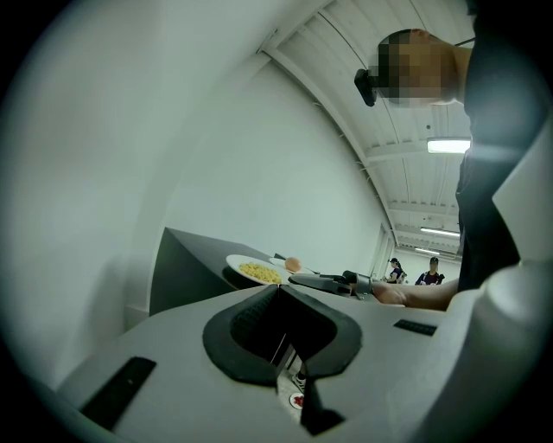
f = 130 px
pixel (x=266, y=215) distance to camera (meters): 0.98
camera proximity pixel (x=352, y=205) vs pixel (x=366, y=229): pixel (x=352, y=205)
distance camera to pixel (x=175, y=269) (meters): 0.24
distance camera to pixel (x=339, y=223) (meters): 1.56
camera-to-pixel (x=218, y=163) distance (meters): 0.74
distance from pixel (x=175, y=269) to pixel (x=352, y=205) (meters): 2.01
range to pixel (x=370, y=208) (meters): 2.17
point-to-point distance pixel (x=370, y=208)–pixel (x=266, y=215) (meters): 2.22
